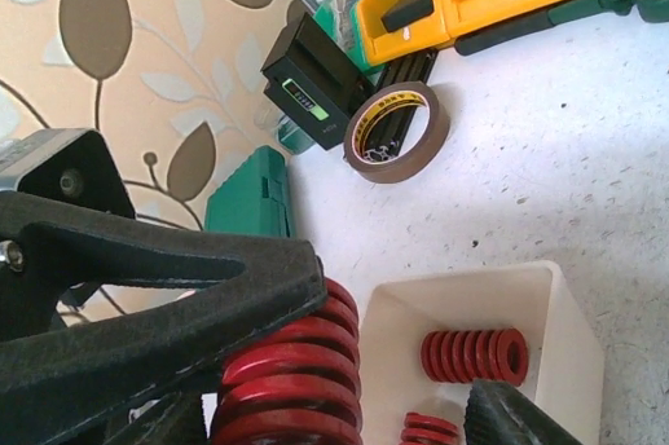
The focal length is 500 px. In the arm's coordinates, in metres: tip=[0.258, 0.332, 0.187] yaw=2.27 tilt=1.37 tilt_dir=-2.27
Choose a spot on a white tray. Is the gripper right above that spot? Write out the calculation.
White tray: pixel (564, 317)
Going straight down, the gripper lands at: (327, 410)
Gap right in the image ≈ 0.022 m
Gap up in the image ≈ 0.086 m
Image right, in the arm's axes = (cos(yaw), sin(yaw)) = (cos(2.27), sin(2.27)) = (-0.644, 0.765)
Image up, in the arm's axes = (-sin(yaw), cos(yaw)) = (-0.765, -0.644)
Move = gap right × image right + gap up × image up = 0.022 × (-0.644, 0.765) + 0.086 × (-0.765, -0.644) = (-0.080, -0.039) m
New position = tip + move = (0.258, 0.332) + (-0.080, -0.039) = (0.178, 0.293) m
Length of the move = √((-0.080)² + (-0.039)²) = 0.089 m
Lined up (within 0.02 m)? 0.089 ≥ 0.02, so no
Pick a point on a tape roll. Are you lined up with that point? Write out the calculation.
Tape roll: pixel (399, 133)
Going straight down, the gripper lands at: (327, 410)
Gap right in the image ≈ -0.058 m (measured parallel to the ground, though from here the point appears right of the landing spot)
Gap up in the image ≈ 0.383 m
Image right, in the arm's axes = (cos(yaw), sin(yaw)) = (cos(2.27), sin(2.27)) = (-0.644, 0.765)
Image up, in the arm's axes = (-sin(yaw), cos(yaw)) = (-0.765, -0.644)
Move = gap right × image right + gap up × image up = -0.058 × (-0.644, 0.765) + 0.383 × (-0.765, -0.644) = (-0.256, -0.291) m
New position = tip + move = (0.258, 0.332) + (-0.256, -0.291) = (0.002, 0.041) m
Length of the move = √((-0.256)² + (-0.291)²) = 0.388 m
Lined up (within 0.02 m)? 0.388 ≥ 0.02, so no
